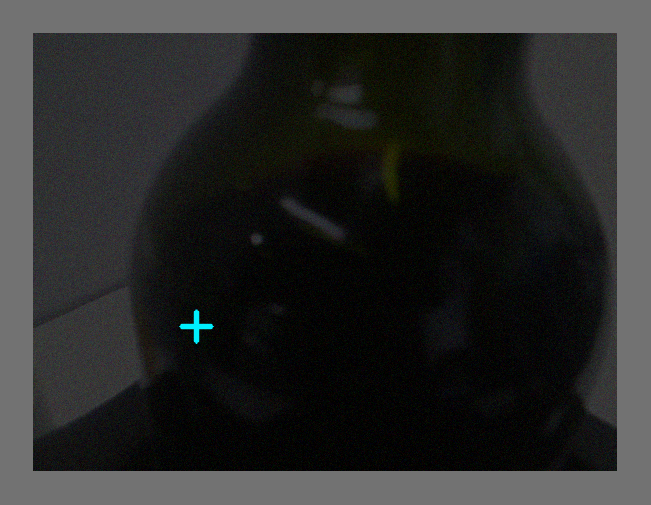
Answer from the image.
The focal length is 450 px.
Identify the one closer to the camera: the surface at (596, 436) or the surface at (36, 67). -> The surface at (596, 436)
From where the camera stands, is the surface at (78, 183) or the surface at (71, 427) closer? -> The surface at (71, 427)
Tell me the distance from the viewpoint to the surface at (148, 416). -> Approximately 7.6 centimetres
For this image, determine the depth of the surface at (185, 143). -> Approximately 27.4 centimetres
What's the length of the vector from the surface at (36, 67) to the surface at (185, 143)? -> Approximately 9.8 centimetres
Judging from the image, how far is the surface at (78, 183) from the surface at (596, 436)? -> Approximately 33.4 centimetres
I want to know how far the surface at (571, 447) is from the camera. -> Approximately 6.7 centimetres
